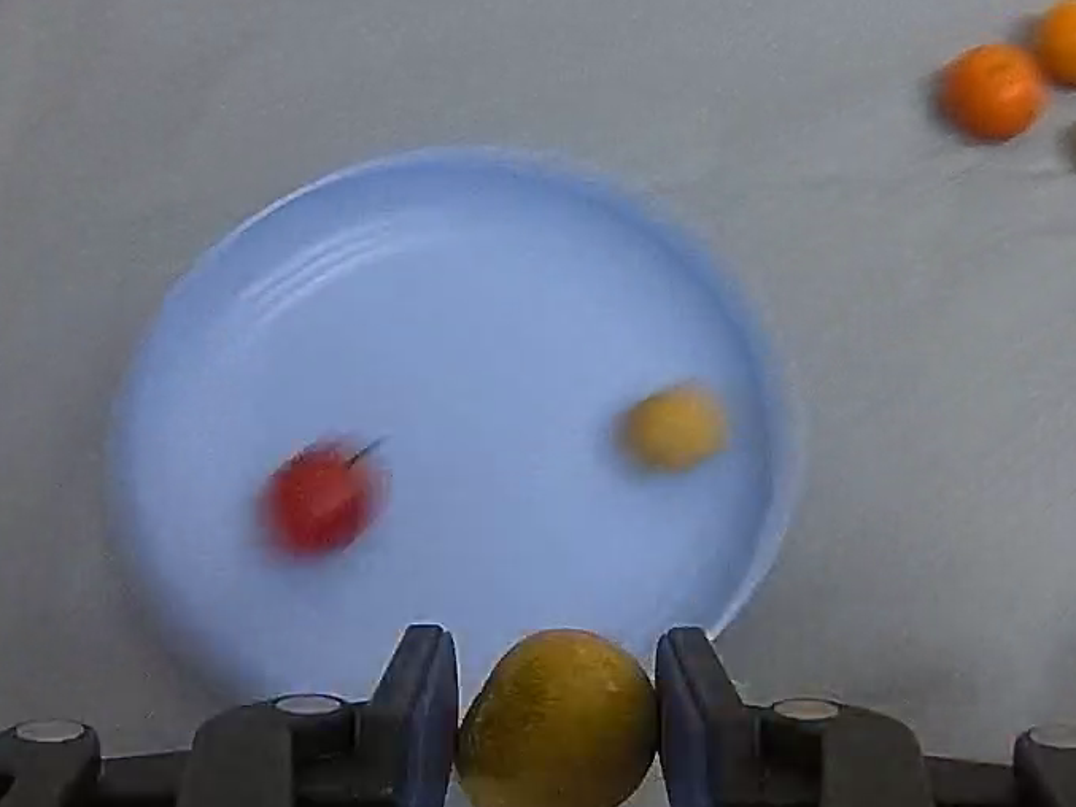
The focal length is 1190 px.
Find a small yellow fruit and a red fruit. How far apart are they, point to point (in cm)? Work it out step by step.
Small yellow fruit: pixel (671, 428), depth ≈ 33.9 cm
Red fruit: pixel (321, 499), depth ≈ 32.1 cm
Offset in the image plane ≈ 9.9 cm
Depth offset = 33.9 - 32.1 = 1.8 cm
Distance = √(offset in the image plane² + depth offset²) = √(9.9² + 1.8²) = 10.1 cm
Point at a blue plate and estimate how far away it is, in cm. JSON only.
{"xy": [436, 259], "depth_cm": 38.2}
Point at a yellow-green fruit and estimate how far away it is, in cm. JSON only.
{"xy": [555, 750], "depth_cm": 13.3}
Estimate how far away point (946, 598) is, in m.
0.336
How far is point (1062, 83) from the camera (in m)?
0.446
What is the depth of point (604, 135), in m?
0.426
